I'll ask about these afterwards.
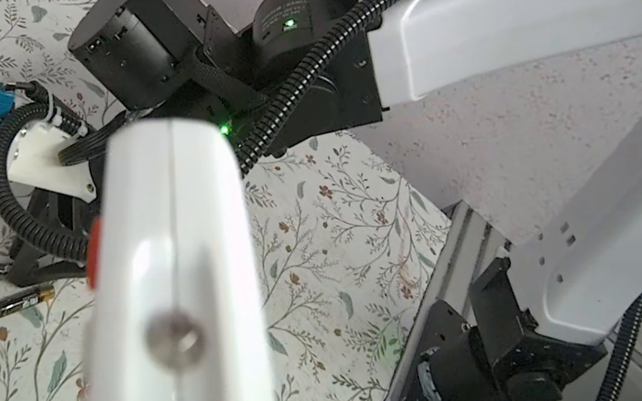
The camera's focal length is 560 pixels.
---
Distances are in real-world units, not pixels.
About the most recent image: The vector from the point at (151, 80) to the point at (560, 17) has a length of 20.5 cm.
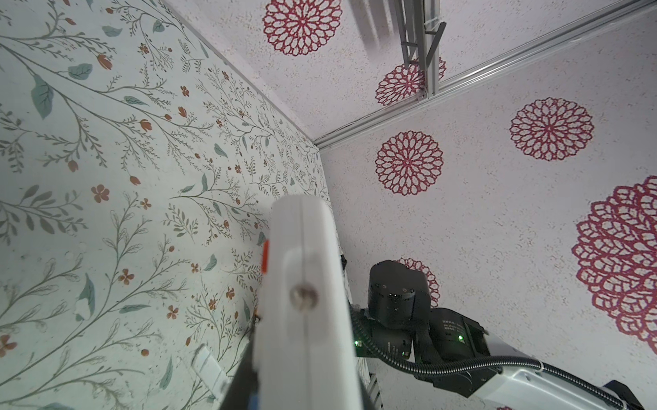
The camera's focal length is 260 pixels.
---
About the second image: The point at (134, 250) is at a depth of 24.8 cm.
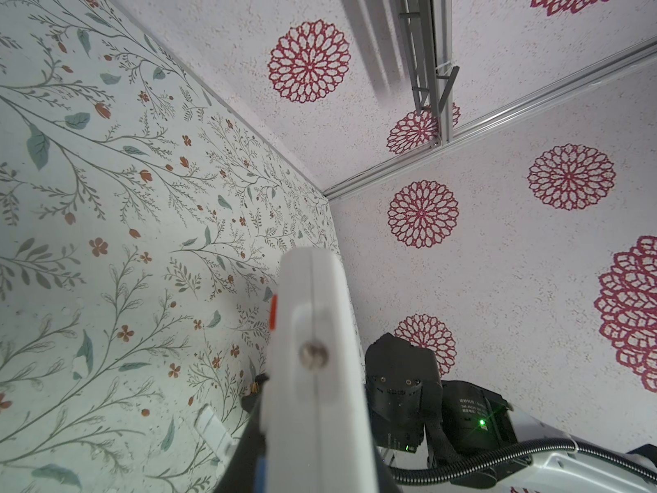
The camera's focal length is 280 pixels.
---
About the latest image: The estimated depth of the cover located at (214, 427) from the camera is 30.1 cm.
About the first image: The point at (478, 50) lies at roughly 30.2 cm from the camera.
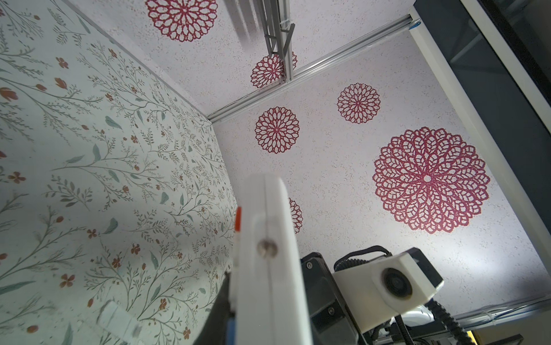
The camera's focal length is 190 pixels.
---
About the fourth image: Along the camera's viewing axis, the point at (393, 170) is 75.6 cm out.
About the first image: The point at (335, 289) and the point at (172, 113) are 31.4 cm apart.
